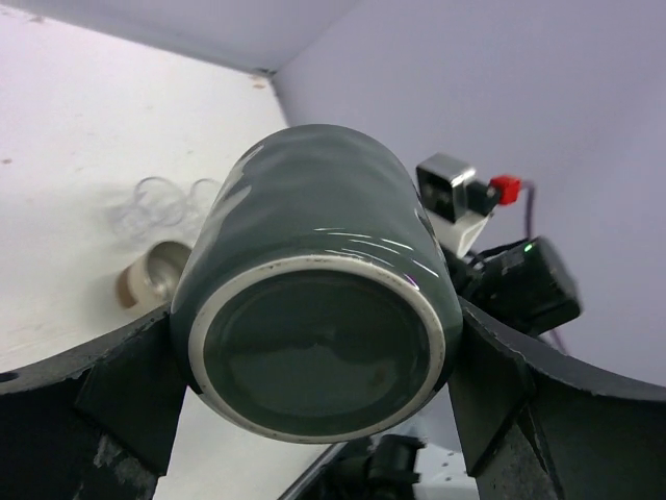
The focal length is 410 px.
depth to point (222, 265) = 10.0cm.
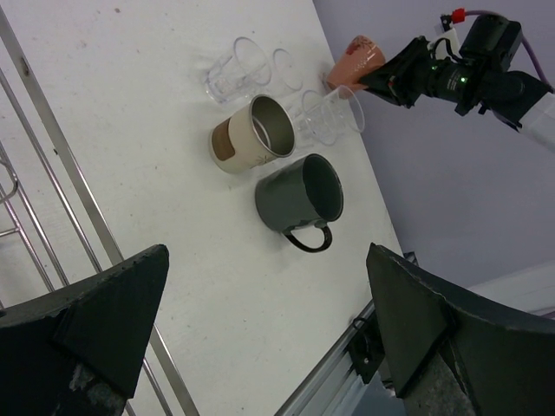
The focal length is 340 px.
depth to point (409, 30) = 73.8cm.
